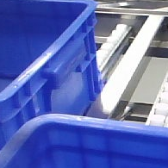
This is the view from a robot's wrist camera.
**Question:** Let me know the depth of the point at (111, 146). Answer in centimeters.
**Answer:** Depth: 41.8 centimeters.

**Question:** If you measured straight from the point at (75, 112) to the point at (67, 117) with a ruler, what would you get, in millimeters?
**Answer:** 247 millimeters or so.

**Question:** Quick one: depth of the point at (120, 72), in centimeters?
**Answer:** That's 82.1 centimeters.

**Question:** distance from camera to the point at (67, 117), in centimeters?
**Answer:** It's about 43.1 centimeters away.

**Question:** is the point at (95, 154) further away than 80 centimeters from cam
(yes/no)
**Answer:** No

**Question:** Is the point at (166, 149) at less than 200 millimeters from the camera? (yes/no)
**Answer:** No

